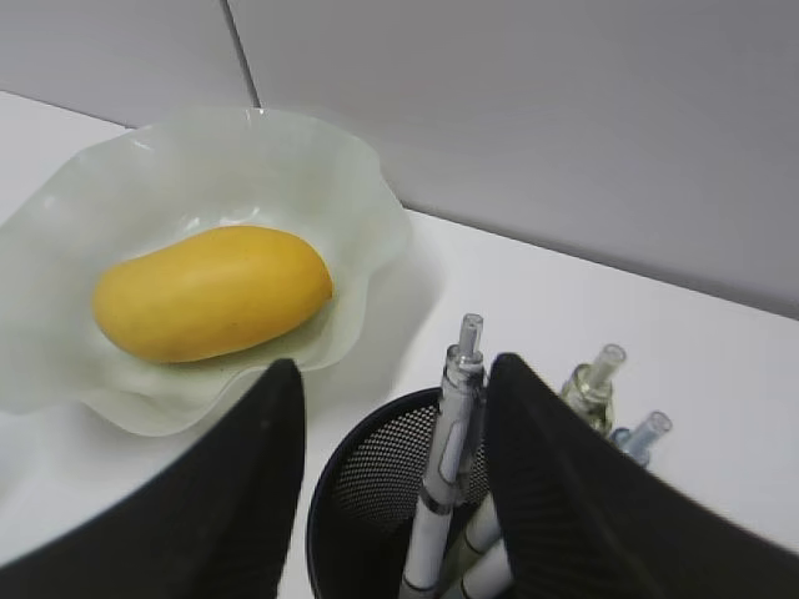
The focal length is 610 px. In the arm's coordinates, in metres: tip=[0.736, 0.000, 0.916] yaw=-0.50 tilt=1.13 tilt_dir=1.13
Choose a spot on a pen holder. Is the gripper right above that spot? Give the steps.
Pen holder: pixel (362, 512)
Where the gripper would land: (428, 543)
Offset right in the picture ≈ -0.021 m
Offset up in the picture ≈ 0.012 m
Picture right, in the arm's axes = (cos(yaw), sin(yaw)) = (cos(-0.50), sin(-0.50)) = (0.878, -0.479)
Picture up, in the arm's axes = (-sin(yaw), cos(yaw)) = (0.479, 0.878)
Move = offset right × picture right + offset up × picture up = -0.021 × (0.878, -0.479) + 0.012 × (0.479, 0.878) = (-0.013, 0.021) m
Goal = tip + move = (0.736, 0.000) + (-0.013, 0.021) = (0.723, 0.021) m
Distance to move = √((-0.013)² + 0.021²) = 0.025 m
Lined up (within 0.02 m)? 0.025 ≥ 0.02, so no
